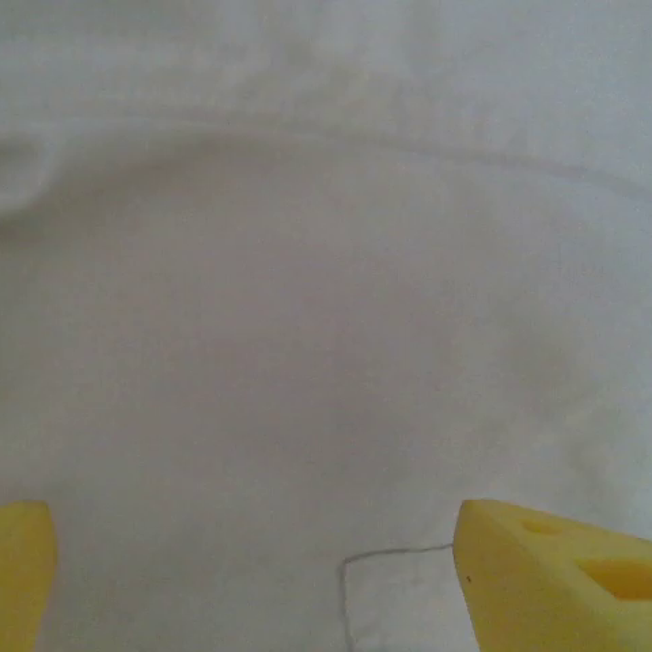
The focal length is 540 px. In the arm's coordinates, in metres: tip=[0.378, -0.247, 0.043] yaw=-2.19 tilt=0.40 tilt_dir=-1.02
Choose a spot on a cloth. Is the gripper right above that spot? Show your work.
Cloth: pixel (250, 284)
Where the gripper would land: (237, 482)
Offset right in the image ≈ 0.003 m
Offset up in the image ≈ 0.043 m
Image right, in the arm's axes = (cos(yaw), sin(yaw)) = (cos(-2.19), sin(-2.19)) = (-0.580, -0.814)
Image up, in the arm's axes = (-sin(yaw), cos(yaw)) = (0.814, -0.580)
Move = offset right × image right + offset up × image up = 0.003 × (-0.580, -0.814) + 0.043 × (0.814, -0.580) = (0.033, -0.027) m
New position = tip + move = (0.378, -0.247) + (0.033, -0.027) = (0.411, -0.274) m
Length of the move = √(0.033² + (-0.027)²) = 0.043 m
Lined up (within 0.02 m)? 0.043 ≥ 0.02, so no
